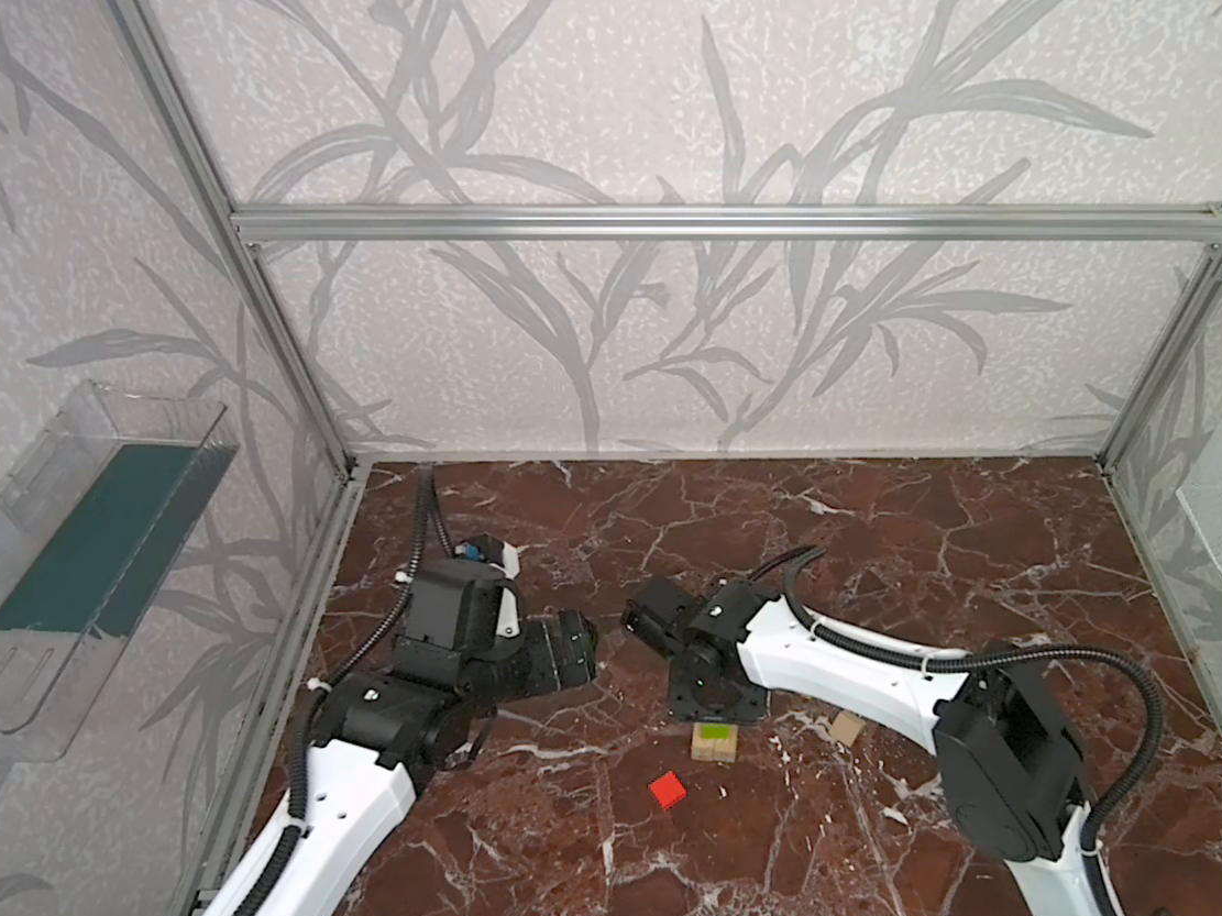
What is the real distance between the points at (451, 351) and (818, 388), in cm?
53.1
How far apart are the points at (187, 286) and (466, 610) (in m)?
0.626
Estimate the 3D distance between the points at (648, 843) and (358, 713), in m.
0.437
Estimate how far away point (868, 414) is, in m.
1.232
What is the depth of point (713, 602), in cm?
69.2
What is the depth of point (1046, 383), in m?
1.197
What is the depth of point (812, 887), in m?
0.845
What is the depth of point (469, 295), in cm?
106.7
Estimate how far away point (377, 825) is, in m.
0.502
